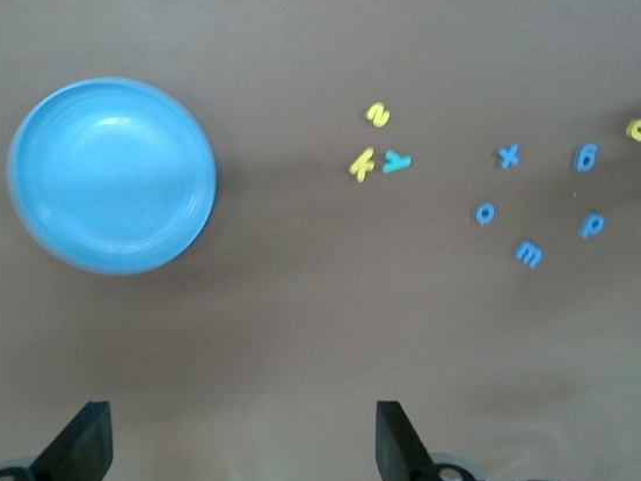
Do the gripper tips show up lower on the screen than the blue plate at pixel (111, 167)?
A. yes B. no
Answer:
A
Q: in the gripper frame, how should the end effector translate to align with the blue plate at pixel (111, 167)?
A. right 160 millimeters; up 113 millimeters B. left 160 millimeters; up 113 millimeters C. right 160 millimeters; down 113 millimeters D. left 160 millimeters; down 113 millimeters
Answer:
B
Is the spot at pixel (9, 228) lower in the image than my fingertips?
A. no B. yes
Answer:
A
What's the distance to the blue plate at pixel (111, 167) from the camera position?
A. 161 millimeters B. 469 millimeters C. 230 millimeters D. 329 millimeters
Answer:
B
